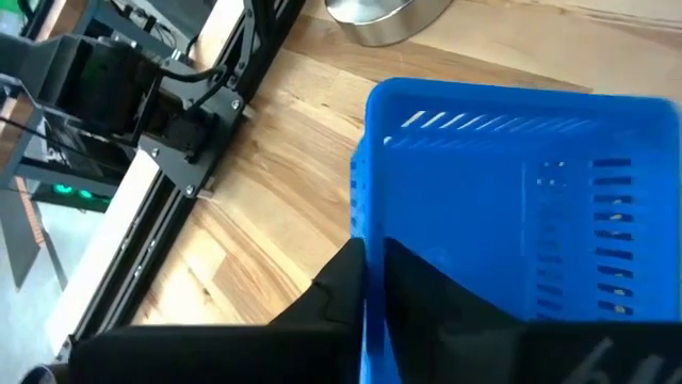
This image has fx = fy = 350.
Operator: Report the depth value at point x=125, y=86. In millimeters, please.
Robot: 317 mm.
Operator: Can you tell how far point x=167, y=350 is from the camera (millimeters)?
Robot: 34 mm.
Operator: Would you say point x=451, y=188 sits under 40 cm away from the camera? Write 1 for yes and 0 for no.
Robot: 1
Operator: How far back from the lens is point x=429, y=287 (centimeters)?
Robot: 7.1 cm.
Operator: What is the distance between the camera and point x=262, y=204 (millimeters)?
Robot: 356 mm.
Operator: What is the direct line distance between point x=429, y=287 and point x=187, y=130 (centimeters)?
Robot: 37.1 cm.
